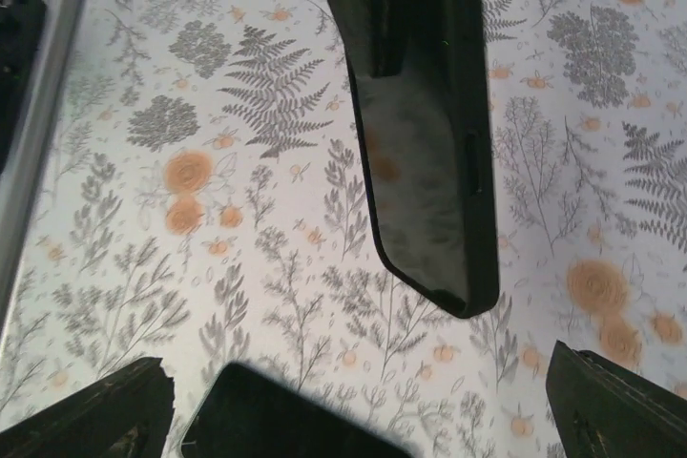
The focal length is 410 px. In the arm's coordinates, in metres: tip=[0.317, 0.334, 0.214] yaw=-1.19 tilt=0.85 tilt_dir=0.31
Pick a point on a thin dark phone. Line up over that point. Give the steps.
Thin dark phone: at (255, 422)
Going straight down, the gripper lands at: (350, 398)
Gap right in the image ≈ -0.063 m
Gap up in the image ≈ -0.015 m
Image right, in the arm's axes = (cos(yaw), sin(yaw)) = (cos(-1.19), sin(-1.19)) = (0.372, -0.928)
Image up, in the arm's axes = (-sin(yaw), cos(yaw)) = (0.928, 0.372)
Move = gap right · image right + gap up · image up = -0.063 · (0.372, -0.928) + (-0.015) · (0.928, 0.372) = (-0.037, 0.053) m
New position = tip + move = (0.317, 0.334) + (-0.037, 0.053) = (0.280, 0.387) m
Distance to move = √((-0.037)² + 0.053²) = 0.065 m
Lined up before the move (within 0.02 m)? 0.065 ≥ 0.02, so no
